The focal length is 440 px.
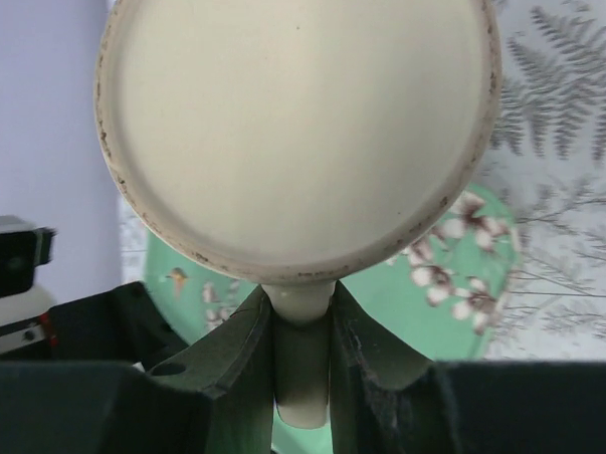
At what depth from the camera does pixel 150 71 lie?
93 mm

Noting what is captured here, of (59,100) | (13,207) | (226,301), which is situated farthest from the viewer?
(59,100)

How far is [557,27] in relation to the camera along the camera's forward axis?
25.0 centimetres

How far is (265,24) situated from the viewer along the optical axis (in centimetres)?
8.8

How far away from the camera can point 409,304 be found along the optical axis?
1.065 feet

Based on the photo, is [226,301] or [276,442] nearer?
[276,442]

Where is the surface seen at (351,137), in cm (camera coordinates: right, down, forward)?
(1.0, -1.8, 8.8)

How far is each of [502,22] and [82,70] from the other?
0.674m

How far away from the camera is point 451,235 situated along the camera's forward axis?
0.979 ft

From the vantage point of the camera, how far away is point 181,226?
0.095 m

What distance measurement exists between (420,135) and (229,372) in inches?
2.27

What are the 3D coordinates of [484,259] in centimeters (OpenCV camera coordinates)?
(11.9, 2.1, 28.2)

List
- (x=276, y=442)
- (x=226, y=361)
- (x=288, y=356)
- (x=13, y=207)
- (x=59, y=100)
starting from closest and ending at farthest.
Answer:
(x=226, y=361) → (x=288, y=356) → (x=276, y=442) → (x=13, y=207) → (x=59, y=100)

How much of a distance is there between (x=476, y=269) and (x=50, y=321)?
263 mm

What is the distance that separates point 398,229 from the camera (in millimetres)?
90

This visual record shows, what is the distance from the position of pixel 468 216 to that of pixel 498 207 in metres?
0.021

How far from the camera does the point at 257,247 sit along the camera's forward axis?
9.3cm

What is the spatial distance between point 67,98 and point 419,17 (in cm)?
75.6

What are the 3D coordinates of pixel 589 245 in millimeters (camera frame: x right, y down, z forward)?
(162, 11, 243)

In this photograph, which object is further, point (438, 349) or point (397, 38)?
point (438, 349)

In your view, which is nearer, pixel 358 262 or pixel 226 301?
pixel 358 262

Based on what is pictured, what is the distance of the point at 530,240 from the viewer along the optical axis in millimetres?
266

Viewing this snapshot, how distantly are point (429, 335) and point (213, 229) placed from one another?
25.9 centimetres
